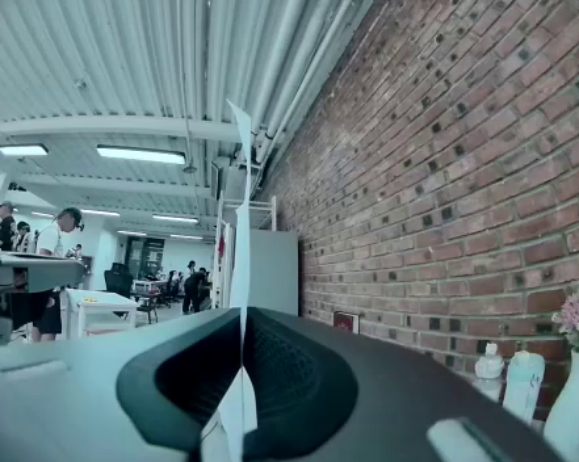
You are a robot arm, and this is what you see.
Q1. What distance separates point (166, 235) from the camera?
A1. 402.1cm

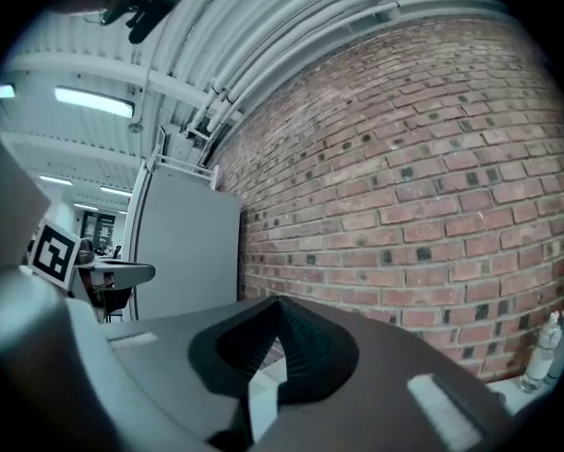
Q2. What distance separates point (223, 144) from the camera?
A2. 154.4cm

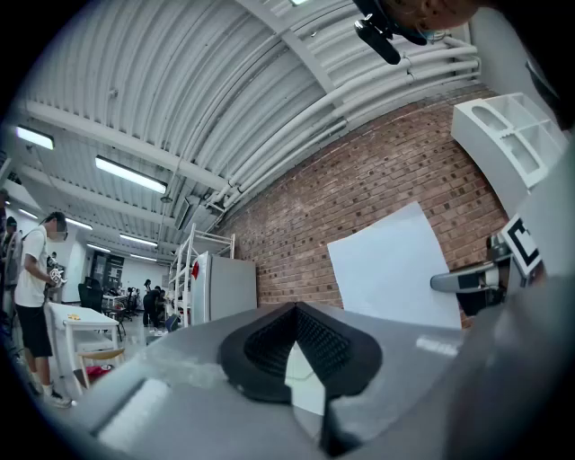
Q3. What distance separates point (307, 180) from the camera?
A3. 133.9cm

